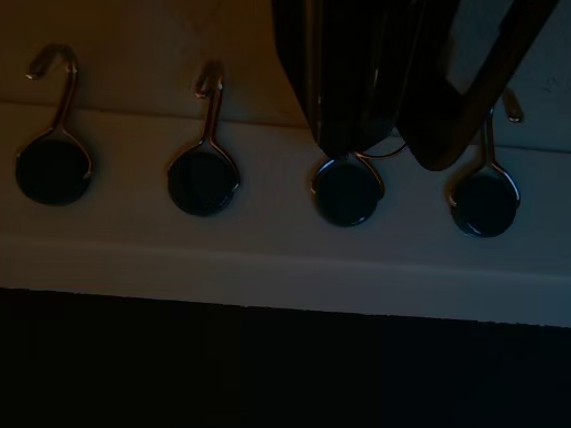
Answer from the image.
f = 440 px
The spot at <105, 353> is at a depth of 0.122 meters.
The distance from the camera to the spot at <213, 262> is 0.113 meters.
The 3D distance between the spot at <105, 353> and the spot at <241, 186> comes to 0.060 meters.
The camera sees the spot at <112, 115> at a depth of 0.114 meters.
